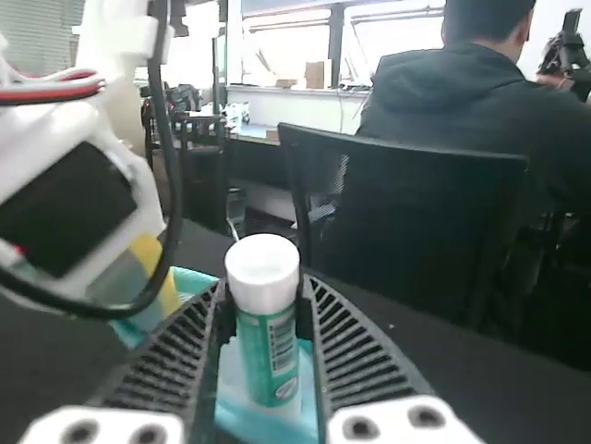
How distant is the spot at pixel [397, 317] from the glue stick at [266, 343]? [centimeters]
distance from the glue stick at [266, 343] to the spot at pixel [397, 317] is roughly 33.0 centimeters
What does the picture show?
A robot gripper's ribbed black fingers are around a green and white tube with a white cap, with a chair and a person in a dark hooded top in the background.
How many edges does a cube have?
Twelve edges
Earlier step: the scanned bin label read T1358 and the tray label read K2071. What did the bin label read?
The bin label read T1358.
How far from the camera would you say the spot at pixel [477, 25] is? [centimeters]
The camera sees the spot at pixel [477, 25] at a depth of 72.0 centimeters.
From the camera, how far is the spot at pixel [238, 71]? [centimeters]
The distance between the camera and the spot at pixel [238, 71] comes out to 307.6 centimeters.
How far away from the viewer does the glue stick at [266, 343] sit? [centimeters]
The glue stick at [266, 343] lies at roughly 13.1 centimeters from the camera.
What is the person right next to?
A black chair
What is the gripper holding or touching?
A green tube with a white cap
